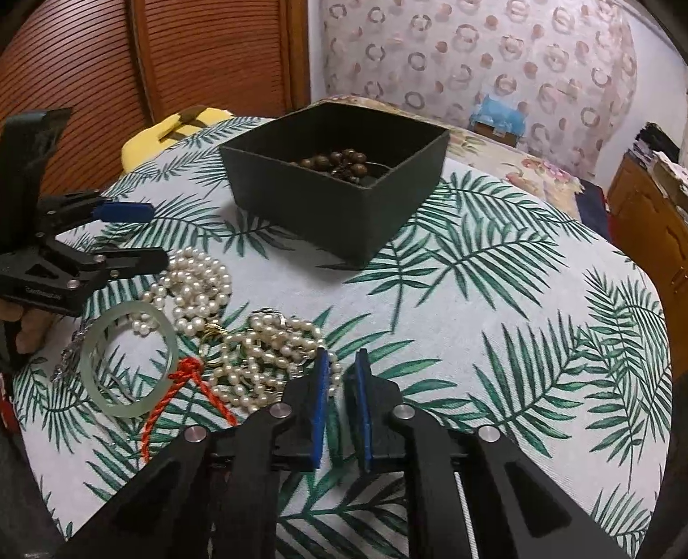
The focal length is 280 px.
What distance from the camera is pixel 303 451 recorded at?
6.4 cm

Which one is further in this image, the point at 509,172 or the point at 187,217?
the point at 509,172

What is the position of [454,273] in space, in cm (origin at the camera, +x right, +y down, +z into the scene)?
(7.0, -0.4, 16.5)

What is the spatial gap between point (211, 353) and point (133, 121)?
945 millimetres

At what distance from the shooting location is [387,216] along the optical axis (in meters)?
0.155

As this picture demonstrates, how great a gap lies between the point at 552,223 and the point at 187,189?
36.0 cm

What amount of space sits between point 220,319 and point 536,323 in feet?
0.621

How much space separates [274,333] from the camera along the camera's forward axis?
0.131 meters

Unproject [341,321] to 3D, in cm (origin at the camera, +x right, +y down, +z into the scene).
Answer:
(-0.2, 2.2, 14.4)

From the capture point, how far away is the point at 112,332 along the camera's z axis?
136 millimetres

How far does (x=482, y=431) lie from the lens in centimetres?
6.4

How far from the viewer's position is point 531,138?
1.401 m

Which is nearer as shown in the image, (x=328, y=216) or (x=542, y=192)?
(x=328, y=216)

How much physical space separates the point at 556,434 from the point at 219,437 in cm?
15.7

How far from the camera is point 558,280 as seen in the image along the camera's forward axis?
0.527 feet

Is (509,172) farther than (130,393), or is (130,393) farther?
(509,172)

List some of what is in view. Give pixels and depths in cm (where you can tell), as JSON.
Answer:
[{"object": "pale green translucent bangle", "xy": [129, 358]}, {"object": "small gold clasp", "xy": [215, 331], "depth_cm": 13.5}, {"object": "twisted red-orange cord", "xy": [188, 370]}, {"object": "thin silvery chain", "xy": [70, 354]}]

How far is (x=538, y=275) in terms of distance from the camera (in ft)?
0.536
